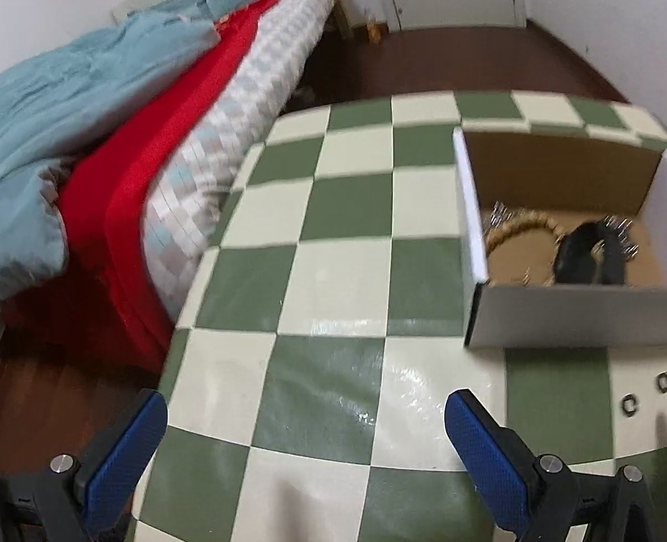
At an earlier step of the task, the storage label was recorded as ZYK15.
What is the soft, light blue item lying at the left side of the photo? A blanket or bed cover
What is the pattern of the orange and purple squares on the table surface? Checkered, but the squares are green and cream.
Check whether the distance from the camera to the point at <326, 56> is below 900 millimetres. no
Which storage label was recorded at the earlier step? The recorded storage label was ZYK15.
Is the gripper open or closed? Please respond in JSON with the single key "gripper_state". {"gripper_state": "open"}
